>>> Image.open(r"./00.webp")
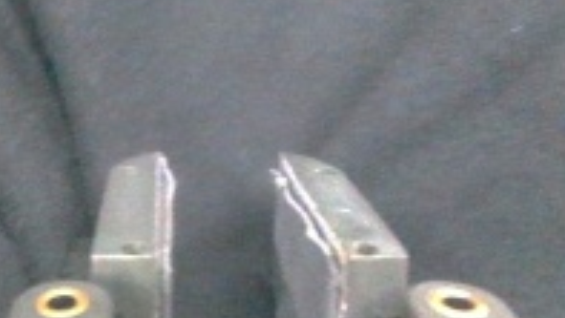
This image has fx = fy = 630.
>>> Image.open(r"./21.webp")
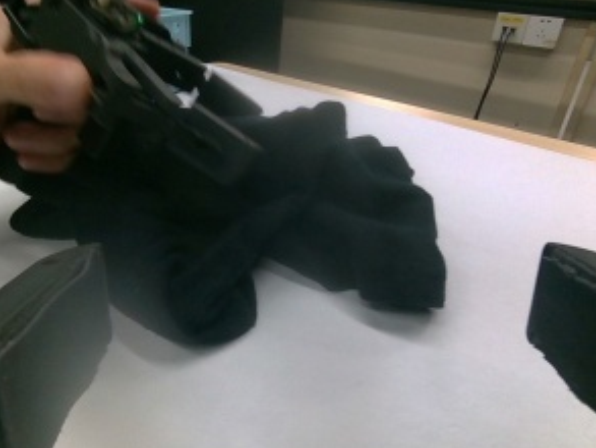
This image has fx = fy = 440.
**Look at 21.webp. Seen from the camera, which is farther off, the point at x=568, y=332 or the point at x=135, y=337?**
The point at x=135, y=337

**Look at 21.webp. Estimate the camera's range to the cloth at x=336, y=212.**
About 235 mm

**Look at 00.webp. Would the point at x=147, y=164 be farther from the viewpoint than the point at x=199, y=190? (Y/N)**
N

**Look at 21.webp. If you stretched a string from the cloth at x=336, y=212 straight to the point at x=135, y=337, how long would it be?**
About 116 mm

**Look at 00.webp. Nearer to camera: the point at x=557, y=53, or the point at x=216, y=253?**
The point at x=216, y=253

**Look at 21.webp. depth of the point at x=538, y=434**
About 164 mm

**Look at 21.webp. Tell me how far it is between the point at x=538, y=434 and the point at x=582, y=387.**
About 104 mm

